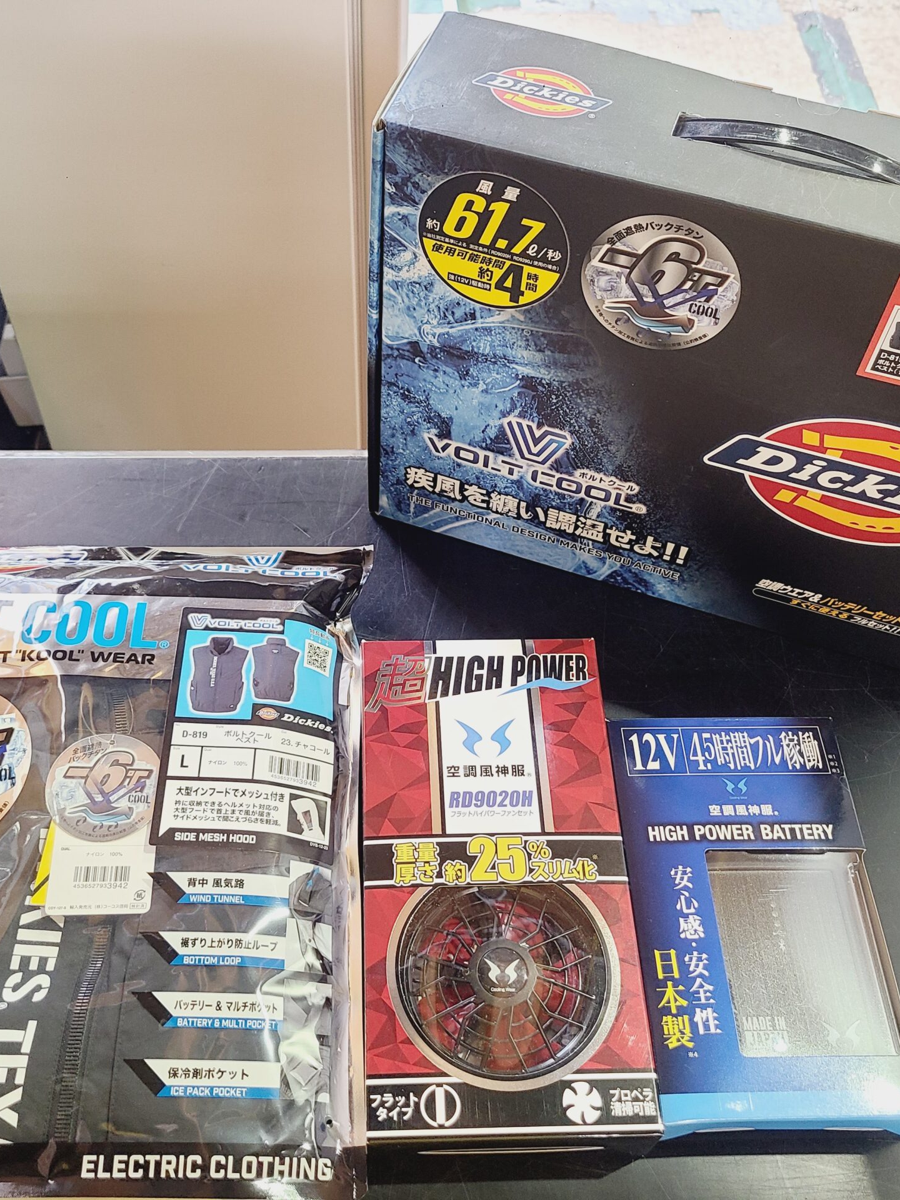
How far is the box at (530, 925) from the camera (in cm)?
62.6
